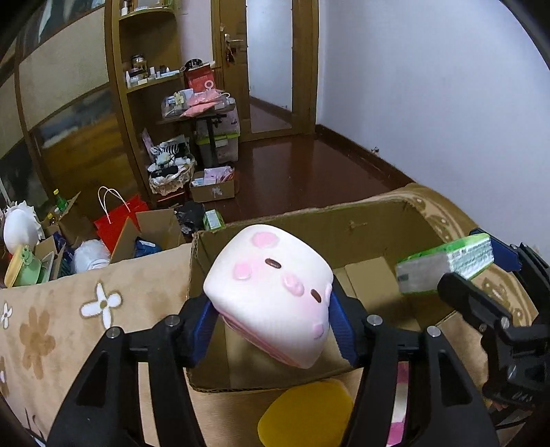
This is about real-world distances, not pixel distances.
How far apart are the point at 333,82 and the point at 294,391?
2011mm

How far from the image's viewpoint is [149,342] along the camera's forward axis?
2.51 inches

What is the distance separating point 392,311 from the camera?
0.225 m

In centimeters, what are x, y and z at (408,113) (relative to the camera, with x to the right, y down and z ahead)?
(84.6, -69.3, 98.3)

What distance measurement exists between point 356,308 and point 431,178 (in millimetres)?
1340

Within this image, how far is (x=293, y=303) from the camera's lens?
0.084 m

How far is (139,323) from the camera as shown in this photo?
221mm

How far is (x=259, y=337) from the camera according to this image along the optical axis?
0.082 meters

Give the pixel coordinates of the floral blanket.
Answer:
(69, 309)

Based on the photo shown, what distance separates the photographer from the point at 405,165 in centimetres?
116.7

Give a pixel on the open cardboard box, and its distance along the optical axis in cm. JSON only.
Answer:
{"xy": [360, 220], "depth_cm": 22.3}

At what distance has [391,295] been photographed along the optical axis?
0.790 ft

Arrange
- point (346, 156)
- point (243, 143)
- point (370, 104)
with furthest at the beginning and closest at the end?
point (243, 143) > point (346, 156) > point (370, 104)

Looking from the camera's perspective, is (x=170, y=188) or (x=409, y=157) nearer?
(x=170, y=188)

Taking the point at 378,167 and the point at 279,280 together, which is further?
the point at 378,167

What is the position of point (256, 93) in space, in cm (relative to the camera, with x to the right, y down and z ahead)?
(-13.3, -114.0, 158.1)

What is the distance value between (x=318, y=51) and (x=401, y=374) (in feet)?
6.988

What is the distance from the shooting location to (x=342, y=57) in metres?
1.259

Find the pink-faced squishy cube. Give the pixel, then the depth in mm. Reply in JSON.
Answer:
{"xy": [271, 292], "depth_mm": 84}

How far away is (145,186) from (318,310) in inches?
48.69
